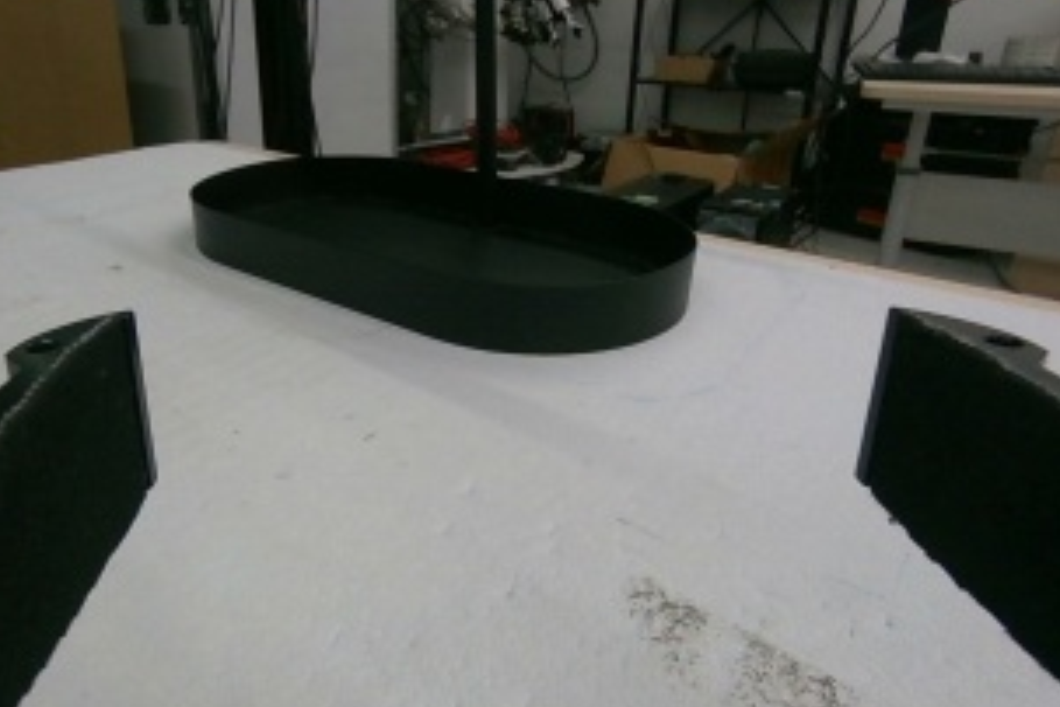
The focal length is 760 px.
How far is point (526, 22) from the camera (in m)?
3.422
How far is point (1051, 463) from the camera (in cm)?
6.9
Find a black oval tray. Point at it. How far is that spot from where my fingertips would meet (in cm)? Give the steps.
Where the fingertips would meet: pixel (482, 355), depth ≈ 11.2 cm
Black oval tray: pixel (463, 239), depth ≈ 44.4 cm
Ahead = object depth - fingertip depth = 44.4 - 11.2 = 33.2 cm
Right of the fingertips ≈ 1.5 cm
Down from the fingertips ≈ -4.8 cm
Distance = √(ahead² + right² + down²) = √(33.2² + 1.5² + (-4.8)²) = 33.6 cm
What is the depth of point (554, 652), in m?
0.163
